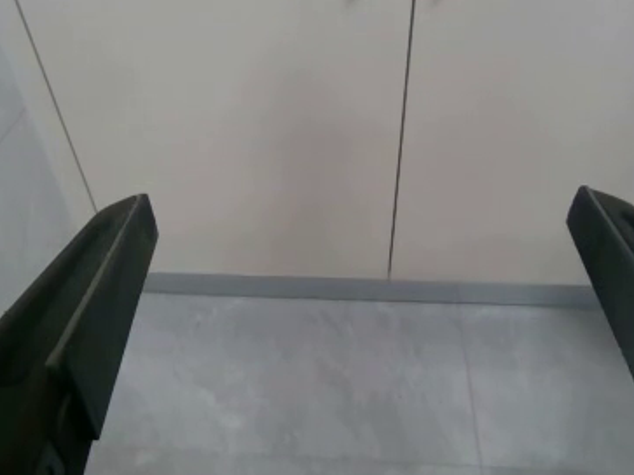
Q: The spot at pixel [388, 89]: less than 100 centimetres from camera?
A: yes
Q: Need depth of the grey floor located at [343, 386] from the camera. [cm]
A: It's 87.2 centimetres away.
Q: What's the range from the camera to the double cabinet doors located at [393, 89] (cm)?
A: Somewhere near 62.7 centimetres.
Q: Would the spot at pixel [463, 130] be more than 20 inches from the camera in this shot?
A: yes
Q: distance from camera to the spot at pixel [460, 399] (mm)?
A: The spot at pixel [460, 399] sits about 849 millimetres away.
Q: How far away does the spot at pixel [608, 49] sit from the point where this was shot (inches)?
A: About 22.7 inches.
